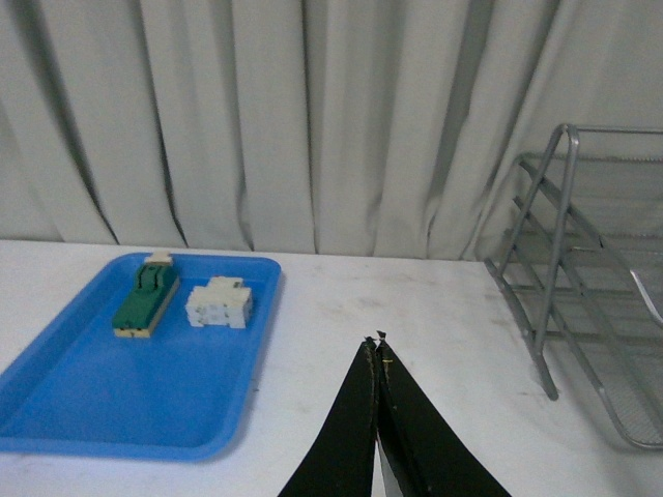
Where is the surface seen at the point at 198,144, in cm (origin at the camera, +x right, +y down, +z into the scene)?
(-19.0, -15.8, 59.1)

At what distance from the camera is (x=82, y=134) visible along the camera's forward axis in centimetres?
58.9

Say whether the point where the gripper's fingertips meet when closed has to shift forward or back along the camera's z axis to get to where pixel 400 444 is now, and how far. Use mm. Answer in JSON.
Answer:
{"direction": "back", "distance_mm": 31}

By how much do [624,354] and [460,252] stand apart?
1.099ft

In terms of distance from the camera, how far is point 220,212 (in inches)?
25.86

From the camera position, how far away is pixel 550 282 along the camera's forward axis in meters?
0.476

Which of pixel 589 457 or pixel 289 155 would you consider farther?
pixel 289 155

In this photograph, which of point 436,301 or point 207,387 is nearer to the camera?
point 207,387

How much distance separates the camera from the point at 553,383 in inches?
18.20

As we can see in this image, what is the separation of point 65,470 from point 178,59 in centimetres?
47.5

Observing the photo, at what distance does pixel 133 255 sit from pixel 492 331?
54.3cm

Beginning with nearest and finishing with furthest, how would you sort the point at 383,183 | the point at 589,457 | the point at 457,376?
the point at 589,457
the point at 457,376
the point at 383,183

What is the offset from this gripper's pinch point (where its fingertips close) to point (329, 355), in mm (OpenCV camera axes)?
(-10, 102, 405)

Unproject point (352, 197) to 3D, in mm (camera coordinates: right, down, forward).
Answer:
(33, -87, 626)

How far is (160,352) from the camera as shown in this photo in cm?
50.4

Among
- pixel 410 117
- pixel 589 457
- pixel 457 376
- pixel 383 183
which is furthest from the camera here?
pixel 383 183

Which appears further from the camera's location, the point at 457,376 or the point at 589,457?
the point at 457,376

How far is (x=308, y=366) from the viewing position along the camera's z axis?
1.610ft

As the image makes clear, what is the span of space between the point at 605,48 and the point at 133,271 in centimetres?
70.3

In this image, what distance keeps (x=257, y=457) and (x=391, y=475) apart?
35.6cm

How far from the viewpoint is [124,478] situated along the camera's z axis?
1.219 feet

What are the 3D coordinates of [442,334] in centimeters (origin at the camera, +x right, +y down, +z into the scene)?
(14.6, 10.5, 54.0)

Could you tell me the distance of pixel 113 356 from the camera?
0.499m

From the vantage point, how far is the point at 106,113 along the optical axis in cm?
57.0

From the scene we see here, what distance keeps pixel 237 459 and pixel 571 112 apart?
1.841 feet

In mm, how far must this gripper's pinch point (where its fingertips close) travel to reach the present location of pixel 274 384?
393

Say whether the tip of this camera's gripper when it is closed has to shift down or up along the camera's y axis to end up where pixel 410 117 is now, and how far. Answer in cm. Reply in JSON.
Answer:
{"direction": "up", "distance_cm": 20.0}
